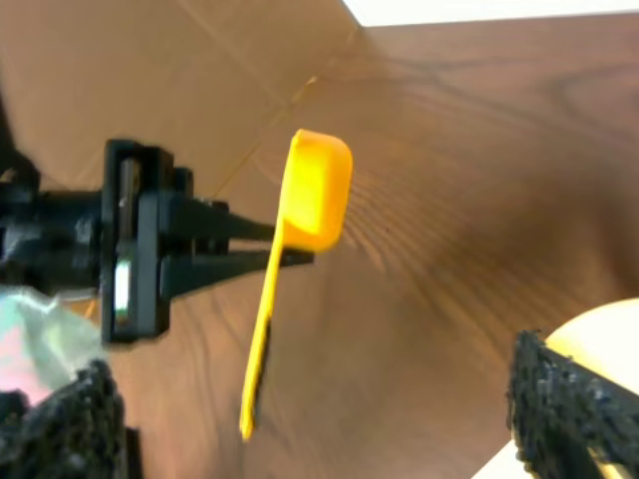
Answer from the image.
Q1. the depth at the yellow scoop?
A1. 200mm

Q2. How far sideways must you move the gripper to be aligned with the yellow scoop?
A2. Right 9mm

